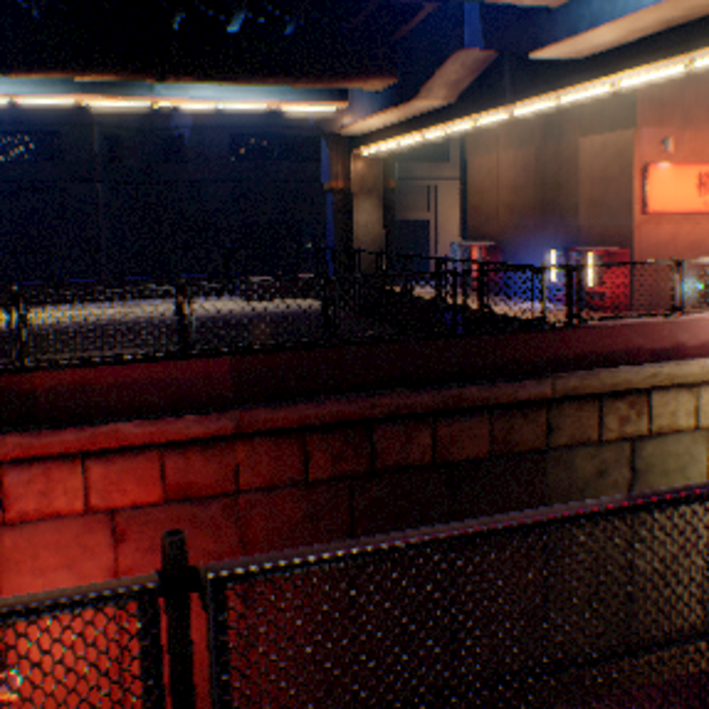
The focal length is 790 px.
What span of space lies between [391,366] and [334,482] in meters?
2.31

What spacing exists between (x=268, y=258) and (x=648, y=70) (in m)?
35.2

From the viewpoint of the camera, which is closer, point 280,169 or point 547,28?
point 547,28

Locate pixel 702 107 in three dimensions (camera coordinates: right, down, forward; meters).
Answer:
(11.40, -8.12, 25.00)

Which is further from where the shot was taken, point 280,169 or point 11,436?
point 280,169

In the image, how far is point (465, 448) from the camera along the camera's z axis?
48.9ft

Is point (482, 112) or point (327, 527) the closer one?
point (327, 527)

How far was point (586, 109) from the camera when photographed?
26.6m

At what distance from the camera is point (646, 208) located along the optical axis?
2468 centimetres

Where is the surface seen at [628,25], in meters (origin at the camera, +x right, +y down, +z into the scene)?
(5.42, -6.51, 15.08)

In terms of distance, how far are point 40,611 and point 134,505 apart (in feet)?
37.1

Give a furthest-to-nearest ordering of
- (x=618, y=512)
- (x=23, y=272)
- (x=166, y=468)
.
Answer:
(x=23, y=272)
(x=166, y=468)
(x=618, y=512)

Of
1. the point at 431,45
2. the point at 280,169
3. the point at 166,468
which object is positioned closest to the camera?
the point at 166,468

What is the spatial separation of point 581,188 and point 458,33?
8.46 metres

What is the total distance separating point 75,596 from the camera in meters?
2.33

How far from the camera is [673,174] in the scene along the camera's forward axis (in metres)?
24.8

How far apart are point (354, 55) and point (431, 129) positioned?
12.4 ft

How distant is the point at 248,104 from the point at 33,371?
20227 mm

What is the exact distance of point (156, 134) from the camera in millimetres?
45205

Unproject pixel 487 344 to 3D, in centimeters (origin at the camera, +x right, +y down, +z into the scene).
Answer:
(256, -23, 1494)

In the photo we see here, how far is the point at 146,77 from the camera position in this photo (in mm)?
24213

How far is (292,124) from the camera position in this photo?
149ft

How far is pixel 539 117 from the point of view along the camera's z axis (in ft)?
96.6
